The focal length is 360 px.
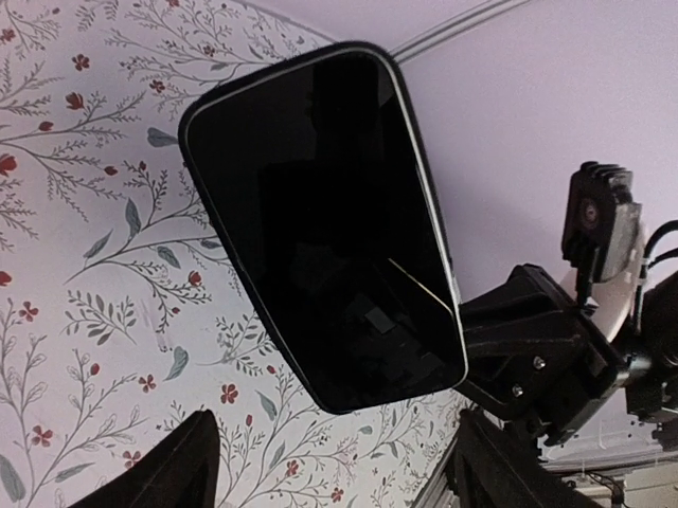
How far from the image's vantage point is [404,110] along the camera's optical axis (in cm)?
10.0

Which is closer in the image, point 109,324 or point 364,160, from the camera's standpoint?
point 364,160

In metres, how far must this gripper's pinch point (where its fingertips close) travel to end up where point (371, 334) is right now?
0.05

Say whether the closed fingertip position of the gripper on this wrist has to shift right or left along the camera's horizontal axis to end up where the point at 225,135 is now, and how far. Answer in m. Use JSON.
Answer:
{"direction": "left", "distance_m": 0.034}

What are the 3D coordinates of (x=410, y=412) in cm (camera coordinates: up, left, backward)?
(-22.0, -10.0, -44.7)

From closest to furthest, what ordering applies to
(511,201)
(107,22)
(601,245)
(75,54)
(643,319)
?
(601,245) < (643,319) < (75,54) < (107,22) < (511,201)

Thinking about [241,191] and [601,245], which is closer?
[241,191]

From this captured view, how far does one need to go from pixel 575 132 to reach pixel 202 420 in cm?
72.2

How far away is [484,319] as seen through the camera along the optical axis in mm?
167

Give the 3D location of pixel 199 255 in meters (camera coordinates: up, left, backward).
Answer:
(-0.005, 0.107, -0.271)

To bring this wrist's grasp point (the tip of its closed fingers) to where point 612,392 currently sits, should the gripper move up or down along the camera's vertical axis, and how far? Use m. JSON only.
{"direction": "down", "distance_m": 0.020}

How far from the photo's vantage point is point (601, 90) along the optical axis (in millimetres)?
504

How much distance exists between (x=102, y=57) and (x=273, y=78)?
0.24 m

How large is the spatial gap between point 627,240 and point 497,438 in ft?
0.39

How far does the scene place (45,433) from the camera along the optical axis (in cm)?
14.6

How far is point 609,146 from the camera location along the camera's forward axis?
517 millimetres

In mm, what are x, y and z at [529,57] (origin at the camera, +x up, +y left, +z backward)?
(375, -378, -571)

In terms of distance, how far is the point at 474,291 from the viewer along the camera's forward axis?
717mm

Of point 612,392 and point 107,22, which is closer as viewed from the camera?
point 612,392

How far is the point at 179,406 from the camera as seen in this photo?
223 millimetres

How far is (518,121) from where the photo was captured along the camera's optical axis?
2.002 feet

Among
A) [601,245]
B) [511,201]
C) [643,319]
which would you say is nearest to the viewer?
[601,245]

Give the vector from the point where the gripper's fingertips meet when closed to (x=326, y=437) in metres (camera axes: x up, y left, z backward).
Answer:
(-0.134, 0.009, -0.229)

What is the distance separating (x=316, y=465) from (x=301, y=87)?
1.066 feet

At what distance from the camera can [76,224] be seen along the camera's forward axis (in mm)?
198

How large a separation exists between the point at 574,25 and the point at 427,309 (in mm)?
726

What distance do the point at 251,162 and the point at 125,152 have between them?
0.19 metres
